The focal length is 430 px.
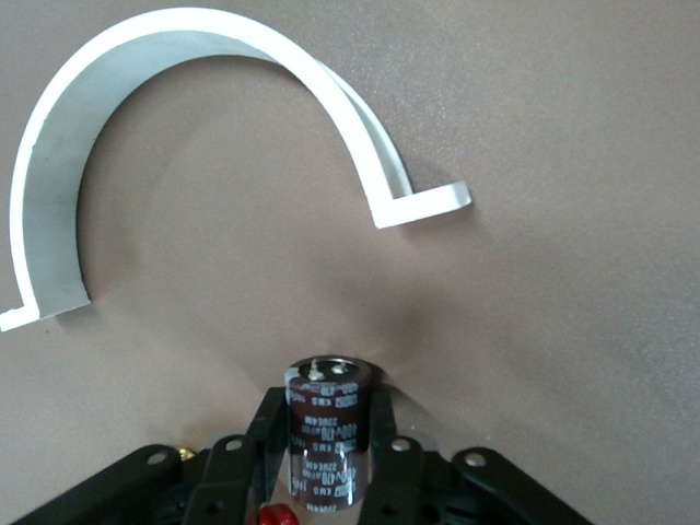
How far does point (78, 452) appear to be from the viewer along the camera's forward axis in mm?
215

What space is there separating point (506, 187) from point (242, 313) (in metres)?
0.11

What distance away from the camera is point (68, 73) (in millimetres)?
152

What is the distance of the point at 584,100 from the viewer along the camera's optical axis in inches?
4.99

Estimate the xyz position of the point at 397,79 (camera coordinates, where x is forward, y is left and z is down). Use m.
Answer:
(0.141, -0.015, -0.063)

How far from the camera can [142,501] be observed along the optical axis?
0.330ft

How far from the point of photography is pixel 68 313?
7.95 inches

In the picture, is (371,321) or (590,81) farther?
(371,321)

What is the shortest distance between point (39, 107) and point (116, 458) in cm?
16.3

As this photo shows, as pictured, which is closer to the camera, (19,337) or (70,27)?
(70,27)

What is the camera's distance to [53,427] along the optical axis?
0.22m

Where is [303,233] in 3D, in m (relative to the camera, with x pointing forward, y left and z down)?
(0.160, 0.019, -0.013)

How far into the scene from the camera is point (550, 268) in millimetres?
137

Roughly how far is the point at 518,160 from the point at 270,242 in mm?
93

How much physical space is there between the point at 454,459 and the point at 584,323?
0.210 ft

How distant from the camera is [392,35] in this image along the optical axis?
0.458 ft

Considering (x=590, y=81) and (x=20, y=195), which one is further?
(x=20, y=195)

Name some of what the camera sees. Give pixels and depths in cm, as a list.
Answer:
- dark brown electrolytic capacitor [324, 438]: 14.0 cm
